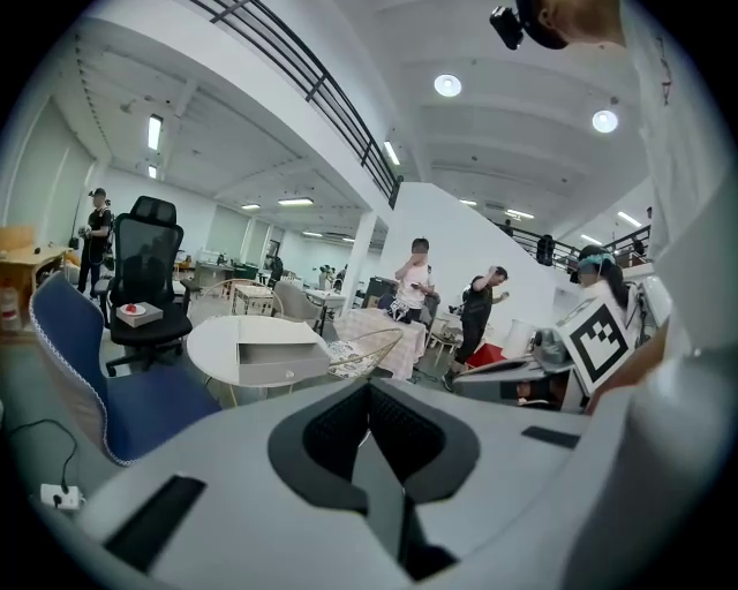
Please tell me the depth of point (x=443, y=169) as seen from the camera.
5.339 metres

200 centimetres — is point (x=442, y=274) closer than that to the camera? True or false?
False

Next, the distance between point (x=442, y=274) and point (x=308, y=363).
3.640 metres

